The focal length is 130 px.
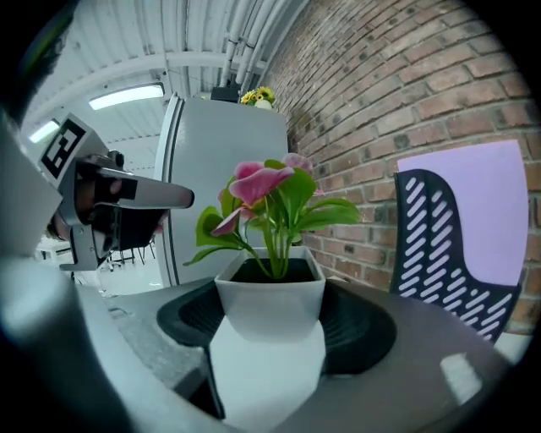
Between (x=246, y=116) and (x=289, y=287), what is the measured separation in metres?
0.661

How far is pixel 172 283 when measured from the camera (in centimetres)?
36.8

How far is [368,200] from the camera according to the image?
0.313 meters

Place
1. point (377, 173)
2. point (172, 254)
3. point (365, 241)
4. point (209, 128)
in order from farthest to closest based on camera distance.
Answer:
point (209, 128)
point (172, 254)
point (365, 241)
point (377, 173)

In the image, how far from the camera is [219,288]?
0.227 ft

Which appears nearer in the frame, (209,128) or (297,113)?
(209,128)

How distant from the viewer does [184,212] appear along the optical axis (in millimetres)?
407

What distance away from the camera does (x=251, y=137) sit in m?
0.504

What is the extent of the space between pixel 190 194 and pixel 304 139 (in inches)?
23.90

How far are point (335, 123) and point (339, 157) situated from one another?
13.7cm

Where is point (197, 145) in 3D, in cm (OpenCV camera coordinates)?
(-28.2, -26.7, 41.9)

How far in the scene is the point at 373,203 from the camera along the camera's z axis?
302mm

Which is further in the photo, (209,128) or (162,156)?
(209,128)

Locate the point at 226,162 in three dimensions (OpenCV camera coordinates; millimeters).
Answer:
(-171, -205, 467)

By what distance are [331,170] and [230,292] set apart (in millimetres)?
492

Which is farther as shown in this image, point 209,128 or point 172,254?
point 209,128

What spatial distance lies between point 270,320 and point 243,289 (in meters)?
0.031

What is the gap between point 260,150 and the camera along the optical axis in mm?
522

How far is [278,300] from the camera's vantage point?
0.065 meters

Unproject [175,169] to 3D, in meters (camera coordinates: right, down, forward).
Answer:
(-0.348, -0.166, 0.390)

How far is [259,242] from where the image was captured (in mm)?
509

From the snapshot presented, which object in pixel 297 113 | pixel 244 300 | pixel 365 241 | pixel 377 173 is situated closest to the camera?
pixel 244 300

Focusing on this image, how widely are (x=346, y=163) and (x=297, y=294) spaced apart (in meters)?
0.445
